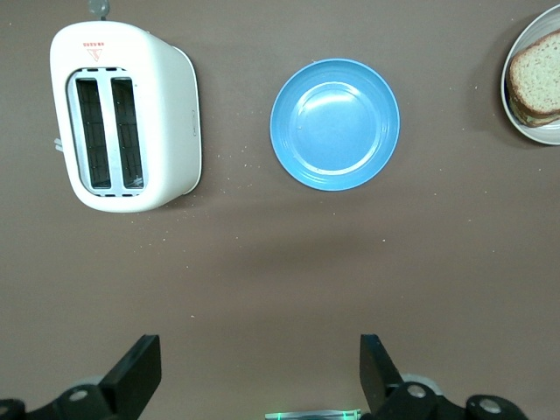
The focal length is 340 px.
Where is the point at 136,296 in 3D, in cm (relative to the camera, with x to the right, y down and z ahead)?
(-27.6, 15.5, 63.3)

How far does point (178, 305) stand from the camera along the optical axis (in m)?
0.63

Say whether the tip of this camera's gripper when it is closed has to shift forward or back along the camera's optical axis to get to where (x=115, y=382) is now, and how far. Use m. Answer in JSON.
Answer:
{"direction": "back", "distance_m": 0.050}

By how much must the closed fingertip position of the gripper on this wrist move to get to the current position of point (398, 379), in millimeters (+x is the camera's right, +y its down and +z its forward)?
(50, -6, -49)

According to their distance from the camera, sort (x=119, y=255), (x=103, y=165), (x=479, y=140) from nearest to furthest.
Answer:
(x=103, y=165)
(x=479, y=140)
(x=119, y=255)

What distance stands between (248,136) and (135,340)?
45.3 cm

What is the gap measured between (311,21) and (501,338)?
2.122 ft

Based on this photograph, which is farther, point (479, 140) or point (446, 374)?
point (446, 374)

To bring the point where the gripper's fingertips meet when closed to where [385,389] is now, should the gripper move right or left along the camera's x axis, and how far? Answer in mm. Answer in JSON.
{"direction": "right", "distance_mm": 45}

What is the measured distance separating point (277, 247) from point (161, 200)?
23.3 centimetres

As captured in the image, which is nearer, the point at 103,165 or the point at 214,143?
the point at 103,165

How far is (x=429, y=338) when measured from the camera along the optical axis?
63.1cm

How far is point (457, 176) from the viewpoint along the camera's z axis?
0.56m

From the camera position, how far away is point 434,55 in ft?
1.68

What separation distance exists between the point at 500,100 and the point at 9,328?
97.4cm

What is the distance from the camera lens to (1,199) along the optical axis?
1.944 ft

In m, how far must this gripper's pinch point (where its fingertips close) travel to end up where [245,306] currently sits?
0.48

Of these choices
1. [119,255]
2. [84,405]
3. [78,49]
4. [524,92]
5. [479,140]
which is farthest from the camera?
[119,255]

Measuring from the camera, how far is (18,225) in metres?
0.60

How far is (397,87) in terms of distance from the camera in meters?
0.52

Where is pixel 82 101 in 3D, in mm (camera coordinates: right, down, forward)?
(-238, -133, 399)

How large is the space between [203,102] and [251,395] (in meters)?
0.57

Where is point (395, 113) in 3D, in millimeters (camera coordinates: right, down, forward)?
(169, -151, 509)

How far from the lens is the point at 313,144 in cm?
54.5

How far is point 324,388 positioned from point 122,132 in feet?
1.92

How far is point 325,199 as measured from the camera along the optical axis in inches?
22.58

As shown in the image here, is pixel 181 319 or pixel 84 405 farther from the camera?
pixel 181 319
